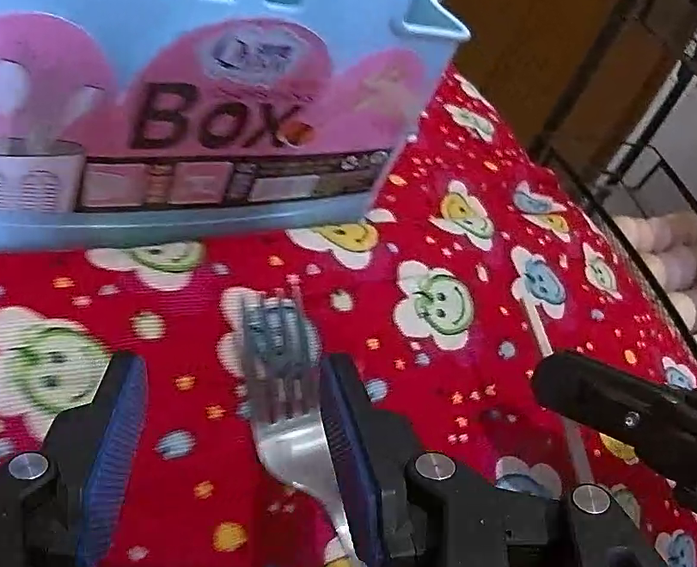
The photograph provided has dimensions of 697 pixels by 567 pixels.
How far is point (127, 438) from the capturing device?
94mm

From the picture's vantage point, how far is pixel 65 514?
66mm

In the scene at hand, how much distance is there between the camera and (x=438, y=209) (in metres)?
0.278

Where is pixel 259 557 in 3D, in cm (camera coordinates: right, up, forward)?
(-2.1, -7.6, 13.1)

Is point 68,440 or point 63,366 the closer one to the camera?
point 68,440

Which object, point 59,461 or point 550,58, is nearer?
point 59,461

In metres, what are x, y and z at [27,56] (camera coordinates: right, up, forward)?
(-0.076, 0.055, 0.103)

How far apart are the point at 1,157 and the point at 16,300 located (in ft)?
0.139

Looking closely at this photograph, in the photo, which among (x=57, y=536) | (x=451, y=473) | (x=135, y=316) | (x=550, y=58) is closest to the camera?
(x=57, y=536)

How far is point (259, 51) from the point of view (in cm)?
12.8

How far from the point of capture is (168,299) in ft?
0.515

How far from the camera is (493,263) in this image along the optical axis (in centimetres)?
24.6

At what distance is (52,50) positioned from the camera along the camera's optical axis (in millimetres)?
105

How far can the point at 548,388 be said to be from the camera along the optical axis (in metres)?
0.170

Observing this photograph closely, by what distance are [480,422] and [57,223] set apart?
0.546 ft

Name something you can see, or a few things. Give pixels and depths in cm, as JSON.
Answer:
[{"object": "steel fork", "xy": [290, 412], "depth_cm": 16.3}]

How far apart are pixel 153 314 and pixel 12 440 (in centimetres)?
5.7
